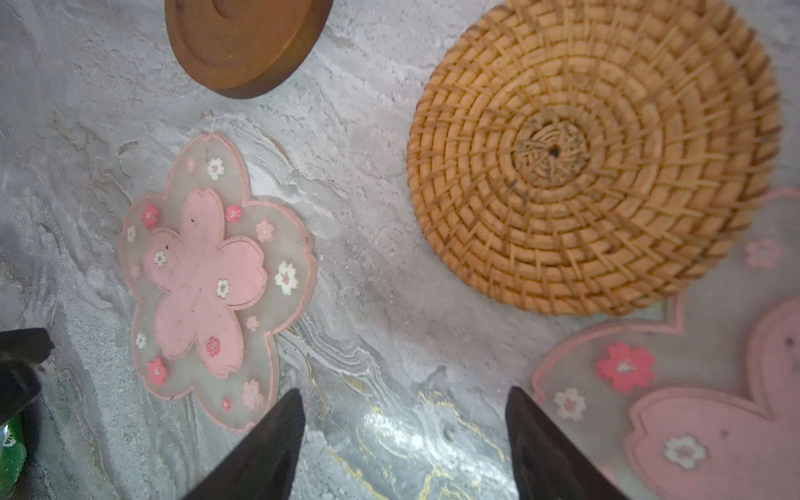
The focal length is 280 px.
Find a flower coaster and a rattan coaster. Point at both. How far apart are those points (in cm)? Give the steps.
Flower coaster: at (218, 259), depth: about 15.8 cm
Rattan coaster: at (593, 144), depth: about 9.2 cm
Difference in the image plane: about 17.0 cm
Depth difference = 15.8 - 9.2 = 6.6 cm
Total distance = sqrt(difference in the image plane^2 + depth difference^2) = sqrt(17.0^2 + 6.6^2) = 18.2 cm
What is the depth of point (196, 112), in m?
0.17
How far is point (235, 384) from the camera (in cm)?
15.4
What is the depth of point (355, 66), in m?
0.13
